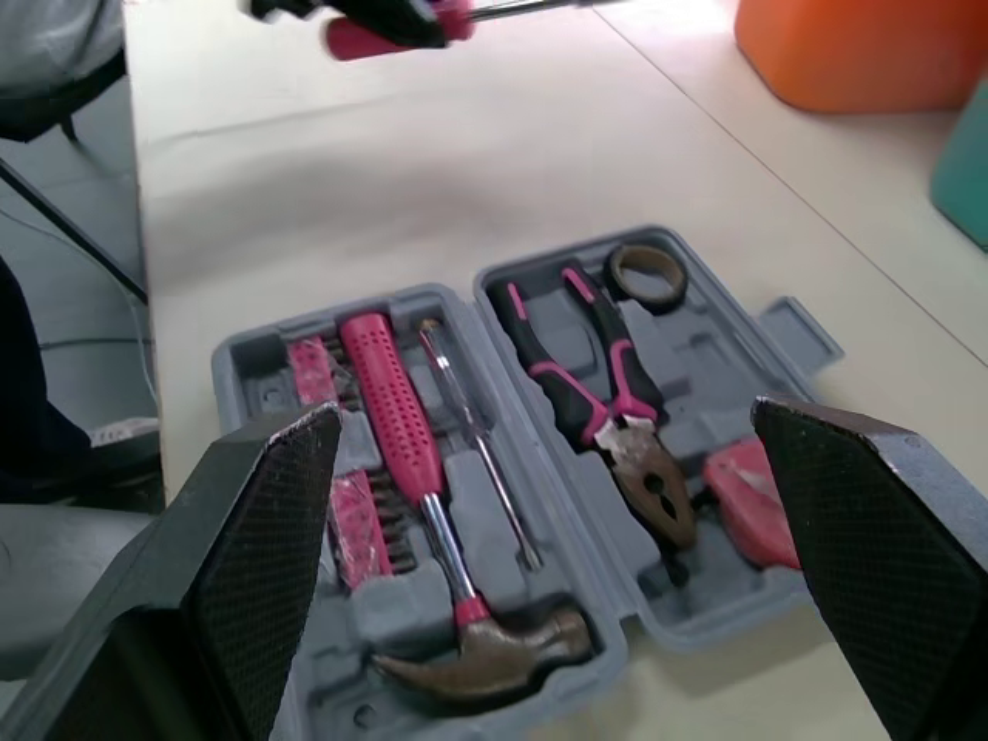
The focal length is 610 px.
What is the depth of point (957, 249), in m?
0.355
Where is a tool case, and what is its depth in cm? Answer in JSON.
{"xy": [712, 355], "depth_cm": 29.4}
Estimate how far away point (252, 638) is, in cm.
6.5
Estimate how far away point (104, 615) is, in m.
0.055
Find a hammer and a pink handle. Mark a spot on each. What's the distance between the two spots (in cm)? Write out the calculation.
Hammer: pixel (499, 663), depth ≈ 20.6 cm
Pink handle: pixel (406, 440), depth ≈ 25.6 cm
Difference in the image plane ≈ 8.1 cm
Depth difference = 25.6 - 20.6 = 5.0 cm
Distance = √(difference in the image plane² + depth difference²) = √(8.1² + 5.0²) = 9.5 cm
